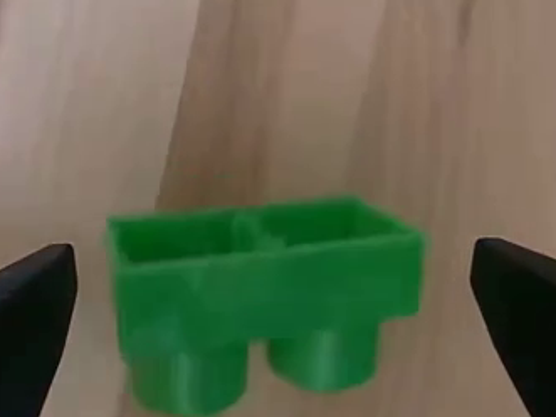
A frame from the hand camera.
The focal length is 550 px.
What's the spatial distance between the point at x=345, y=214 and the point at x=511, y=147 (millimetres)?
~58 millimetres

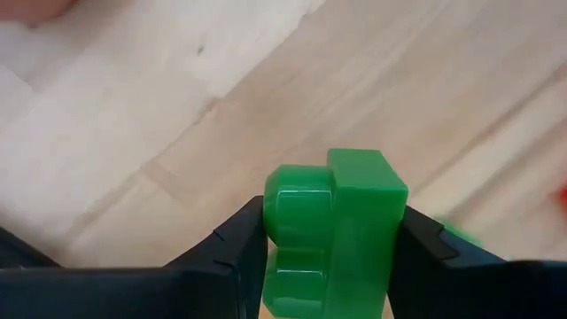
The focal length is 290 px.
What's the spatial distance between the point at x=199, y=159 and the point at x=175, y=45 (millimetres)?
~91 millimetres

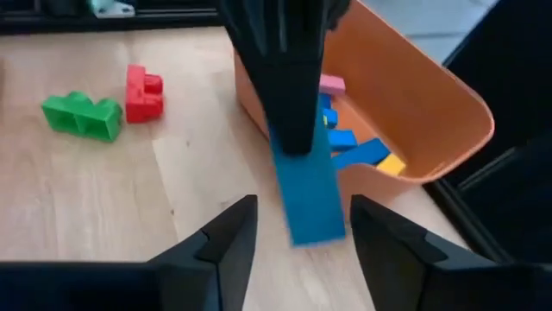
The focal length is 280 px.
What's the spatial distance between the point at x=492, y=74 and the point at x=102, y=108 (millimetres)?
~1356 millimetres

